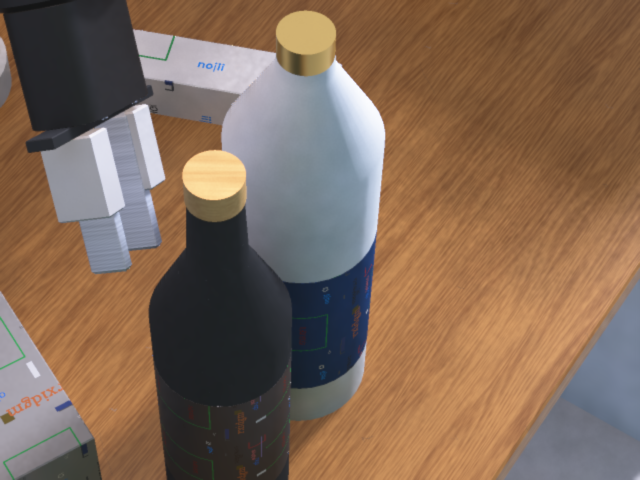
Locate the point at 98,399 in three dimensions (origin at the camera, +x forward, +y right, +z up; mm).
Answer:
(1021, -142, -103)

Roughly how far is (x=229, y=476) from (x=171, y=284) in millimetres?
153

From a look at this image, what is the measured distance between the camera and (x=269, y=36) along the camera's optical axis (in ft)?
3.98

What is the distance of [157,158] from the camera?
0.84m

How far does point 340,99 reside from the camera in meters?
0.81

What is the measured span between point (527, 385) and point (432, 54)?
0.970 feet

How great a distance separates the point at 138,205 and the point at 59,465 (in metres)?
0.18

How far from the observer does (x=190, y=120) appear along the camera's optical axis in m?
1.16

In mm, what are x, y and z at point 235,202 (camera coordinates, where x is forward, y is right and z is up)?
(748, -40, 18)

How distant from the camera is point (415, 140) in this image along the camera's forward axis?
115.6 centimetres

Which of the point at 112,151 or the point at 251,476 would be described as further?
the point at 251,476

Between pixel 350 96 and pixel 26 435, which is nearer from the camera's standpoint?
pixel 350 96

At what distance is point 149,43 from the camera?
45.37 inches

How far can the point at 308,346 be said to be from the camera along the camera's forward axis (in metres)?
0.94

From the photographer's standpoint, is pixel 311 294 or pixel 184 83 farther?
pixel 184 83

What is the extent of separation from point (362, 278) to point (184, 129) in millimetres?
286

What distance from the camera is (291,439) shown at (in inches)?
39.66
